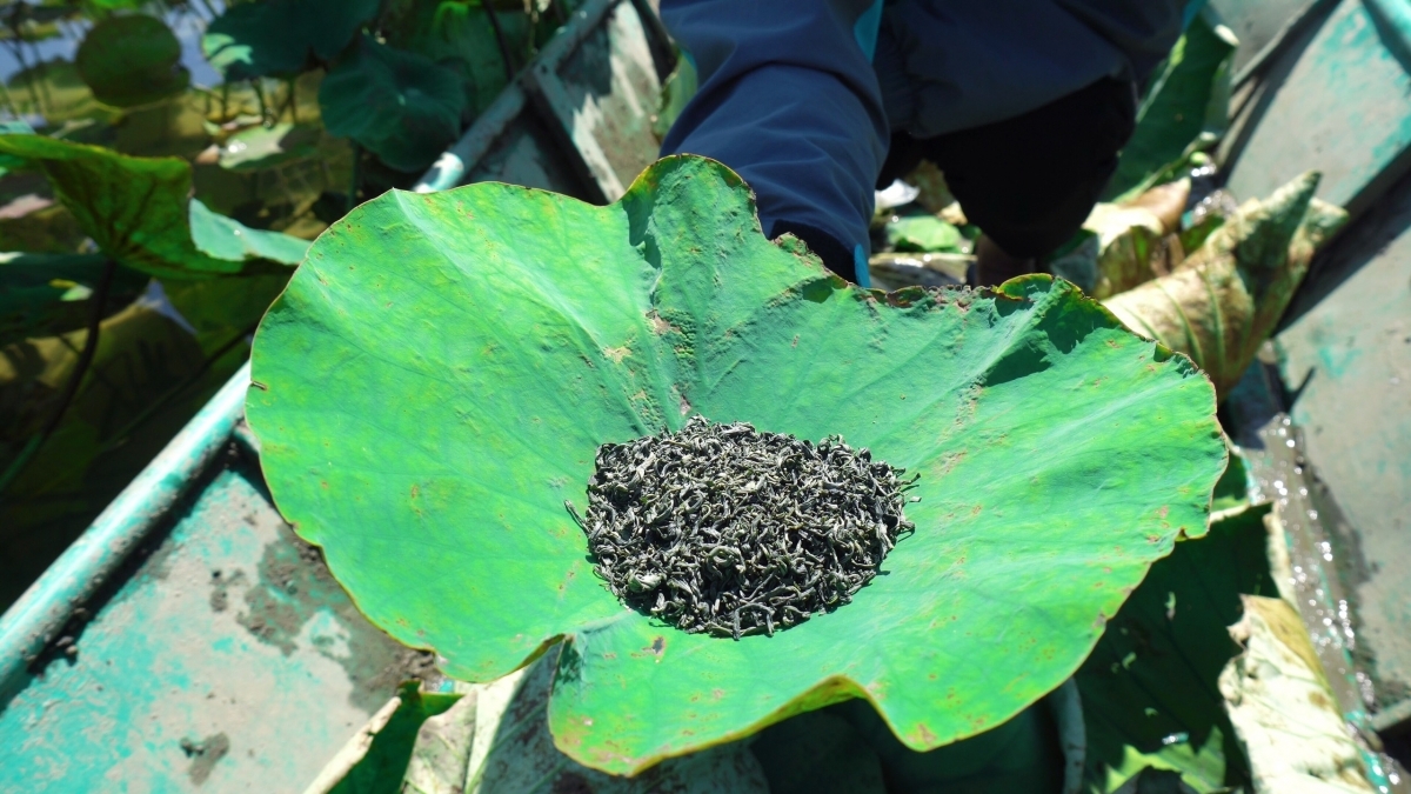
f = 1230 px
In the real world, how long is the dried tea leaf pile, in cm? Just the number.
12.8
